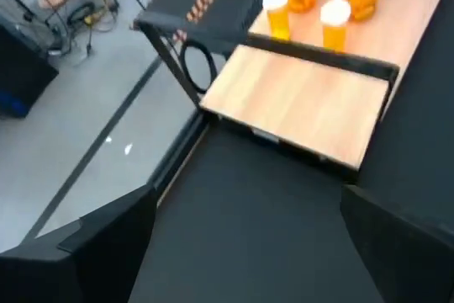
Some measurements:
[request] In its own camera frame, must the tool tip rise or drop to point straight at the white cap at 335,15?
[reply] Up
[request] How far from the camera would you say the white cap at 335,15 is?
[reply] Roughly 257 mm
[request] Should the hand be moved left or right to match up with the white cap at 335,15?
[reply] Right
